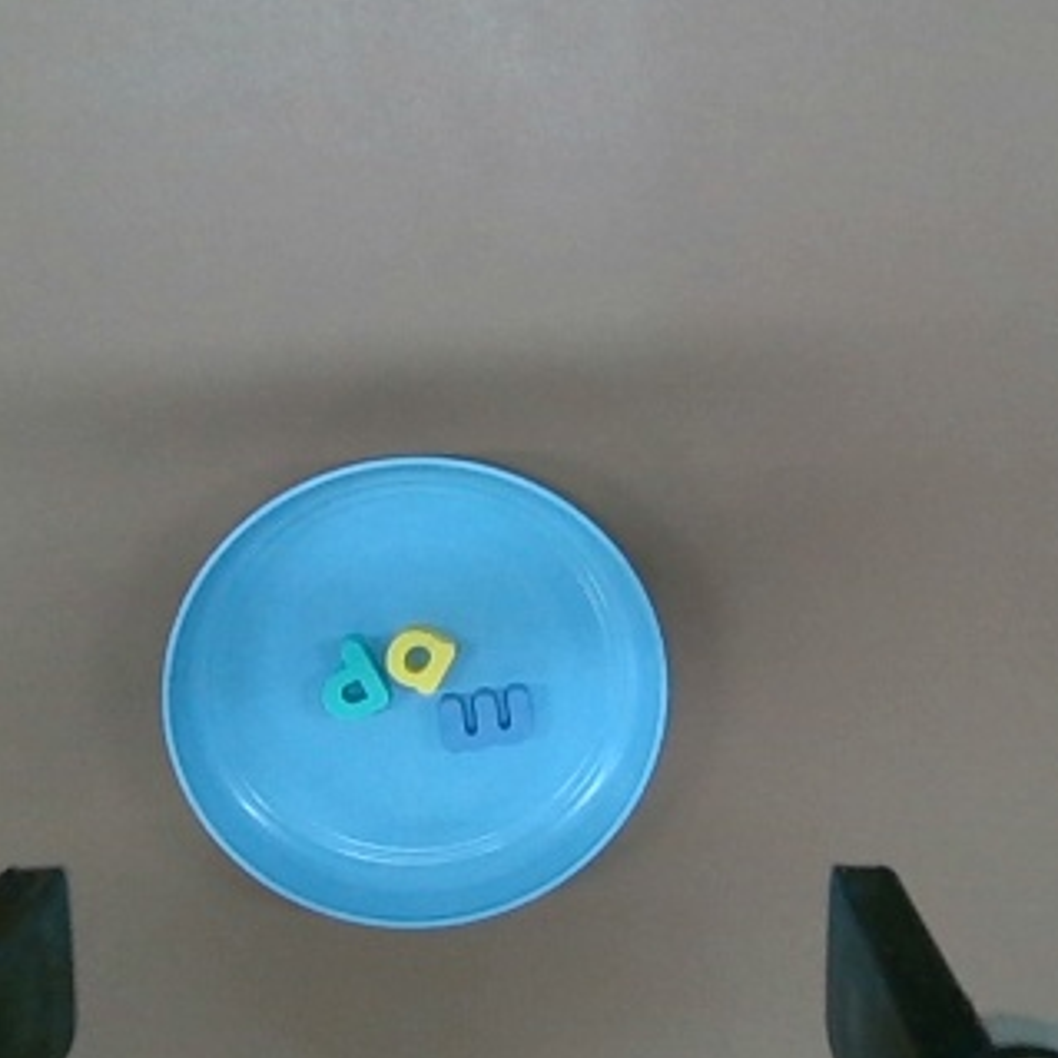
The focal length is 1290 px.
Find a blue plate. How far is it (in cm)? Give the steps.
Pixel: (409, 791)
Endpoints: (164, 693), (664, 693)
Size in pixels = 664 - 164 = 500 px
Physical size ≈ 19.7 cm
Distance = focal length * physical size / size in pixels = 1290 * 19.7 / 500 = 50.8 cm
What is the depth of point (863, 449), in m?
0.53
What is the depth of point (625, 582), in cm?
50.6
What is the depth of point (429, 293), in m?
0.50
